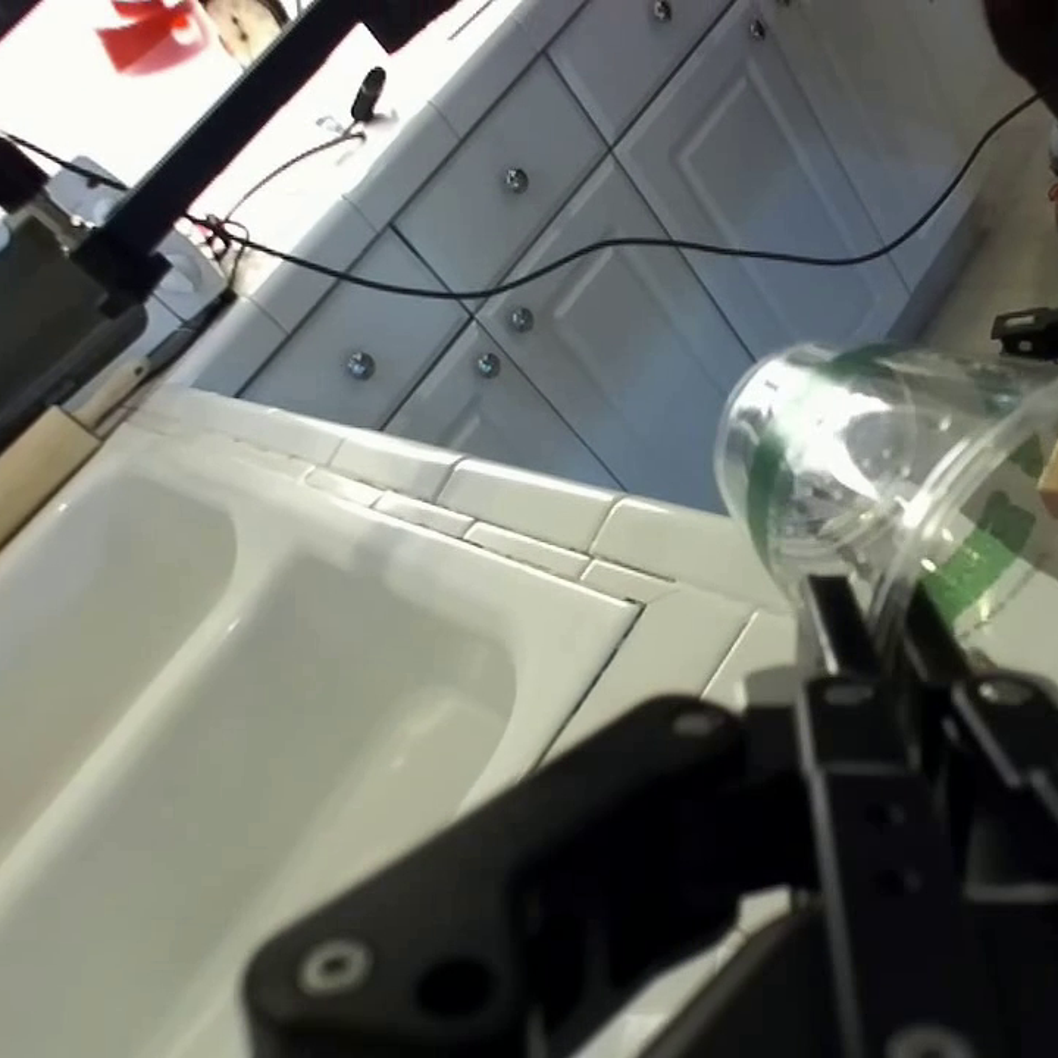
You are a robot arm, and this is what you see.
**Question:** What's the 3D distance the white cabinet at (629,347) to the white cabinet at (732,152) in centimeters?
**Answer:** 33.7

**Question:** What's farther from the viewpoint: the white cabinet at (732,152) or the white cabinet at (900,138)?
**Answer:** white cabinet at (900,138)

